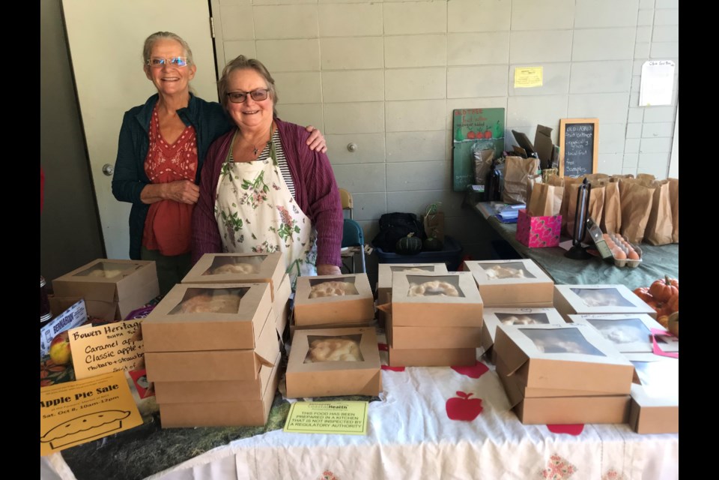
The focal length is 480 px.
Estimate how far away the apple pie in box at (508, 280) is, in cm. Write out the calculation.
Edge pixels: (476, 283), (554, 283)
Real span: about 23.2 cm
Apparent span = 554 - 476 = 78 px
Depth = focal length * real span / apparent span = 480 * 23.2 / 78 = 142.8 cm
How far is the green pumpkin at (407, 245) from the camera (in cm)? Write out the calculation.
Edge pixels: (395, 244), (422, 244)
Real span: about 18.1 cm
Apparent span = 422 - 395 = 27 px
Depth = focal length * real span / apparent span = 480 * 18.1 / 27 = 321.8 cm
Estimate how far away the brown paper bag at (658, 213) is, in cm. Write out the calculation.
Edge pixels: (658, 182), (660, 245)
Real span: about 29.6 cm
Apparent span = sqrt((660 - 658)^2 + (245 - 182)^2) = 63 px
Depth = focal length * real span / apparent span = 480 * 29.6 / 63 = 225.5 cm
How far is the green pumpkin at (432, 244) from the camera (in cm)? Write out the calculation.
Edge pixels: (423, 244), (443, 244)
Real span: about 14.5 cm
Apparent span = 443 - 423 = 20 px
Depth = focal length * real span / apparent span = 480 * 14.5 / 20 = 348.0 cm
